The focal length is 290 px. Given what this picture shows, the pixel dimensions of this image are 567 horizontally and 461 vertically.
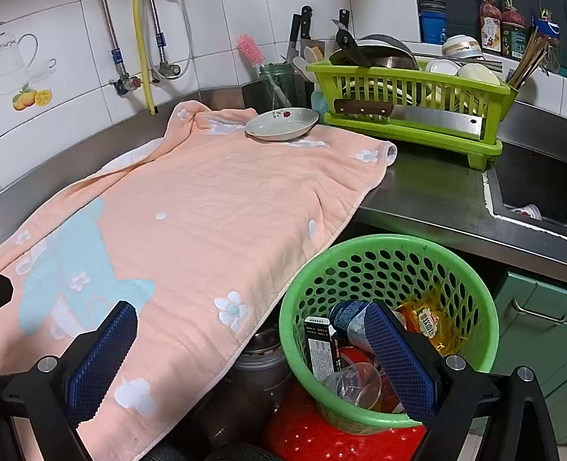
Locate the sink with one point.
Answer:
(556, 194)

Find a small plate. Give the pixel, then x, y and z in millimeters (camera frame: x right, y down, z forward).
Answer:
[282,123], at (1, -274, 712)

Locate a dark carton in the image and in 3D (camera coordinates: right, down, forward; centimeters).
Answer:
[320, 345], at (5.0, 14.8, 35.4)

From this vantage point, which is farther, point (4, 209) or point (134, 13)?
point (134, 13)

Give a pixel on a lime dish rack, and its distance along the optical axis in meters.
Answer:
(410, 99), 0.482 meters

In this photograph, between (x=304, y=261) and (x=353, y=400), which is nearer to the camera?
(x=353, y=400)

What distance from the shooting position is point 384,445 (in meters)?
0.367

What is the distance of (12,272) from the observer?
0.348 metres

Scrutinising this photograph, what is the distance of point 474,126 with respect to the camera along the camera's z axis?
16.67 inches

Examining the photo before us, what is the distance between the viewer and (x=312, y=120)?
0.666 m

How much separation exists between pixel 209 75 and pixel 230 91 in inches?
4.07

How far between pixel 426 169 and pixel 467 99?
16.3 centimetres

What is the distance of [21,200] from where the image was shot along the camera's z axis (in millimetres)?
426

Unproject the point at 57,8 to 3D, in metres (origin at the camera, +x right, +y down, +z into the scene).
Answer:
(-0.490, -0.507, 0.351)

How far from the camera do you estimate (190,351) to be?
25.4 centimetres

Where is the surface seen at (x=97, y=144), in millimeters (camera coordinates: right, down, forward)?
(-435, -205, 562)

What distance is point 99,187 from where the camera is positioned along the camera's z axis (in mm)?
544

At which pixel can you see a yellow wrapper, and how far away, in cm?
(431,321), 33.0 cm

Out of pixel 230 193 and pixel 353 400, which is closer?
pixel 353 400

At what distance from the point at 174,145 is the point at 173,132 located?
0.037 m

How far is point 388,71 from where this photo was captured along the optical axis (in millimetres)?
453

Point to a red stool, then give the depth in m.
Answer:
(343, 449), 0.374 m

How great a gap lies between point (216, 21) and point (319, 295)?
73.9cm
